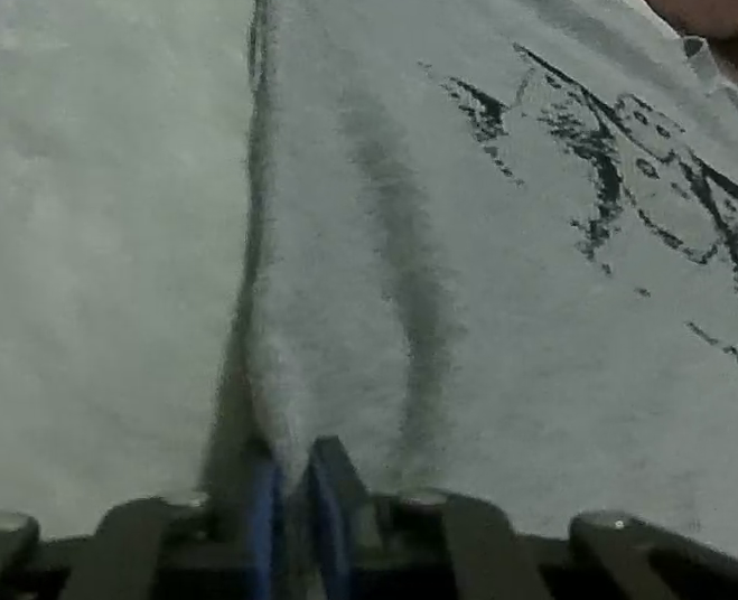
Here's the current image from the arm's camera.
Q: Is the spot at column 464, row 236 at less than 0.39 m from the camera? Reply YES or NO.
A: YES
Q: Which of the spot at column 549, row 369 and the spot at column 180, row 317 is the camera farther from?
A: The spot at column 549, row 369
Q: What's nearer the camera in this picture, the spot at column 703, row 470 or the spot at column 89, row 512?
A: The spot at column 89, row 512
Q: Work out whether the spot at column 329, row 279 or the spot at column 279, row 420 is the more distant one.
A: The spot at column 329, row 279
Q: Compute the norm of the vector from the spot at column 549, row 369 to the spot at column 703, row 470.
A: 0.077 m
Q: Measure how far the spot at column 464, row 236 and the spot at column 180, row 317 are from each other.
A: 0.116 m
Q: How far is the spot at column 89, row 512 from the spot at column 329, row 279?
A: 0.097 m
